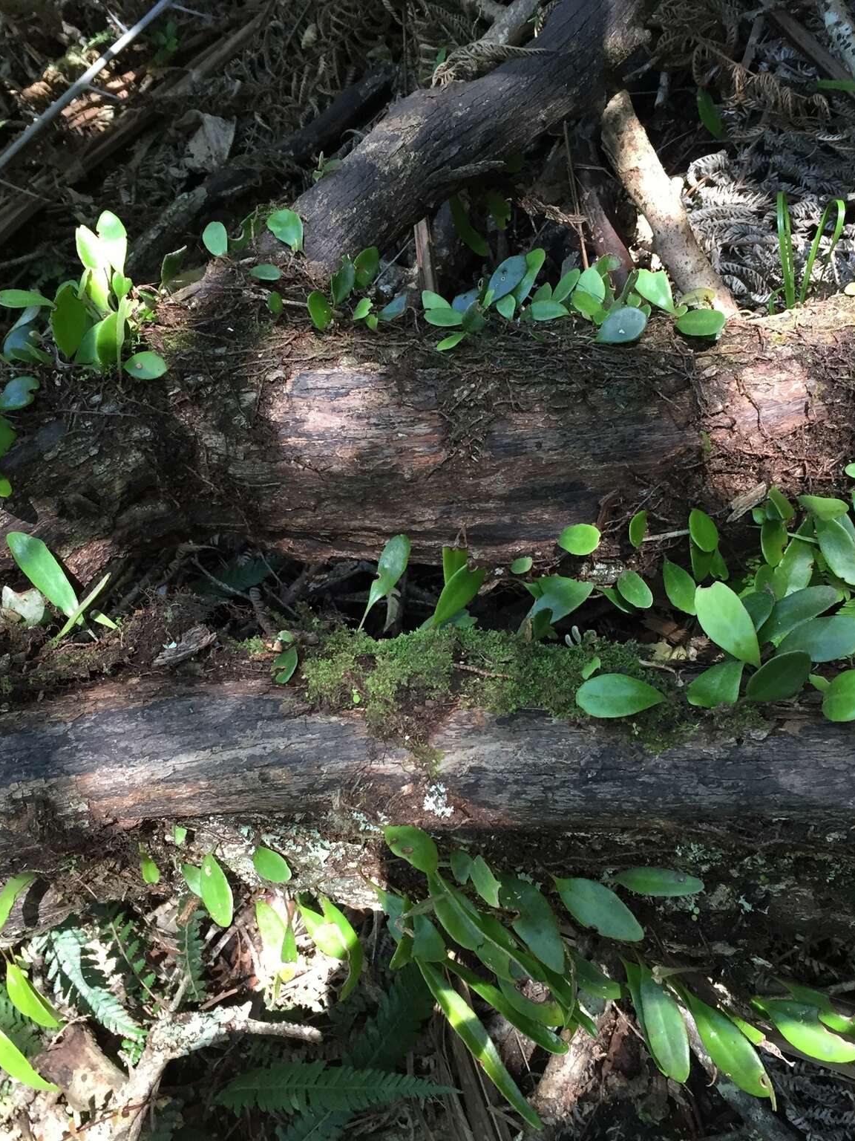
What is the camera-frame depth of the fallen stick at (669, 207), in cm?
80.2
